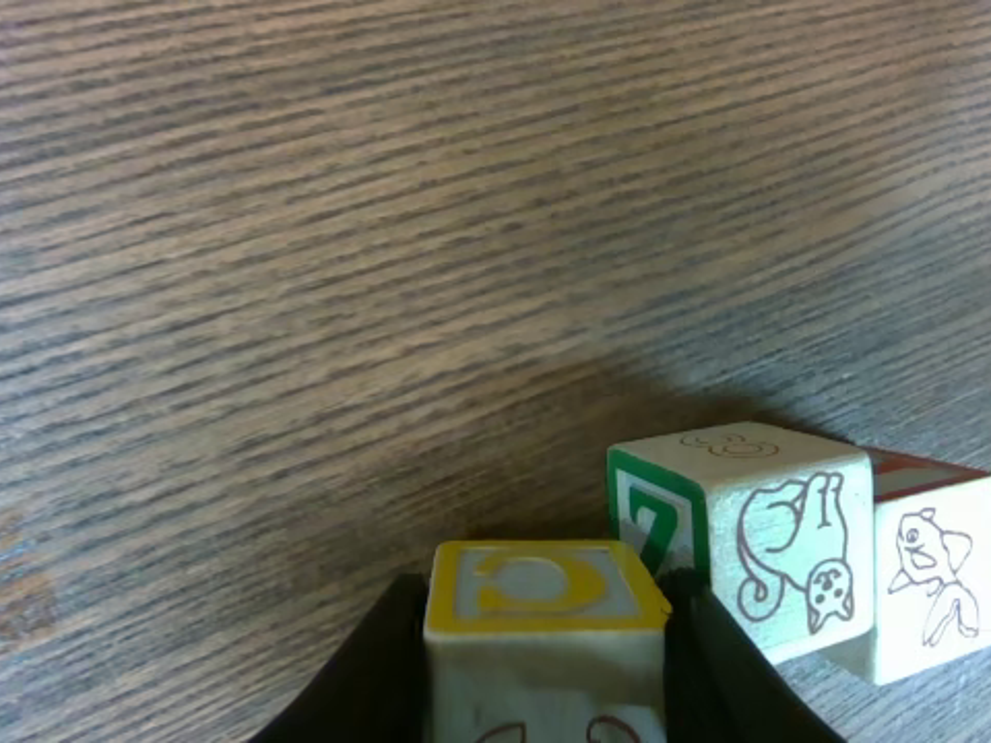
**If the green-faced cube at (742, 496) and the yellow-faced cube at (544, 628) were packed in a box in reverse order from how the photo shows them, which side would the yellow-faced cube at (544, 628) be on, left or right?**
right

**If the robot collected items in top-down order as shown in the photo, which of the green-faced cube at (742, 496) or the yellow-faced cube at (544, 628) would be collected later?**
the yellow-faced cube

